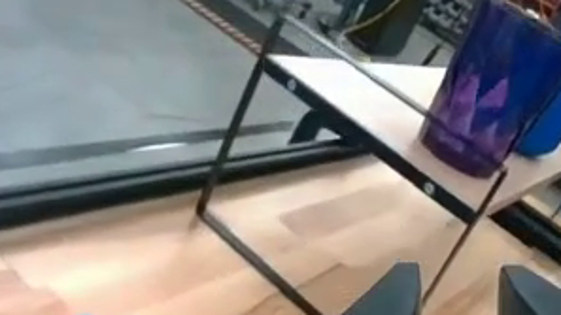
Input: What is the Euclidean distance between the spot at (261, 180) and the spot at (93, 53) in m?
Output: Roughly 2.72 m
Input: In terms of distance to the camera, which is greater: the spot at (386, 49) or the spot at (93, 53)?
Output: The spot at (386, 49)
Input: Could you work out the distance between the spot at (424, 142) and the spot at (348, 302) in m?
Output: Roughly 0.15 m
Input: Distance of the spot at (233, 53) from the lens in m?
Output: Roughly 3.94 m
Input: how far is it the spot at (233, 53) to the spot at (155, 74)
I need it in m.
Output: Roughly 0.80 m
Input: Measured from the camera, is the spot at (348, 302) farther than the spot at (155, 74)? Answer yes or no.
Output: No
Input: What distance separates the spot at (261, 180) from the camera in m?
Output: Roughly 0.64 m
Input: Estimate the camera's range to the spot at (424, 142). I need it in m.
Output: Roughly 0.46 m
